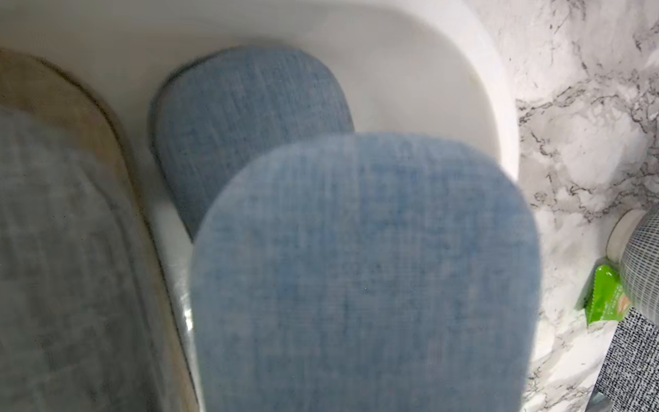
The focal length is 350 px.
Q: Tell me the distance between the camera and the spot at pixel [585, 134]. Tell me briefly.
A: That's 8.6 in.
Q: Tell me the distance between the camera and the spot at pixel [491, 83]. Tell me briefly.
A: That's 3.2 in.
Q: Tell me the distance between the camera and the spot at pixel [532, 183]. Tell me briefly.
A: That's 8.4 in.
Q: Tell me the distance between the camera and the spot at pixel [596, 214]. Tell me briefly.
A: That's 10.2 in.
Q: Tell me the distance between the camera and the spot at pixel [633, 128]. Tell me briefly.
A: That's 9.5 in.
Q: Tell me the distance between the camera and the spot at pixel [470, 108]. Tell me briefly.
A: That's 3.5 in.
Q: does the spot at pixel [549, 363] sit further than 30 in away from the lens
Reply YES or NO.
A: NO
